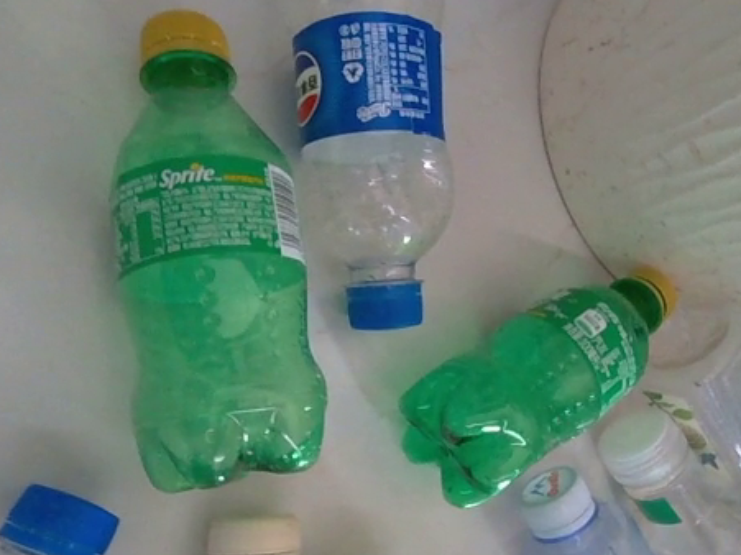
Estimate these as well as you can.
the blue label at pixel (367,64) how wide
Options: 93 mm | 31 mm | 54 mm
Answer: 54 mm
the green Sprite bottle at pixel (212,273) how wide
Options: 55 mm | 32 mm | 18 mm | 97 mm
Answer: 55 mm
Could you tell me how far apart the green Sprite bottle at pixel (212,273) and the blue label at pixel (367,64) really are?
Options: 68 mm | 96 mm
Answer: 96 mm
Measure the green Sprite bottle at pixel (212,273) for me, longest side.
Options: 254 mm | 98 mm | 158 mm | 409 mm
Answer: 158 mm
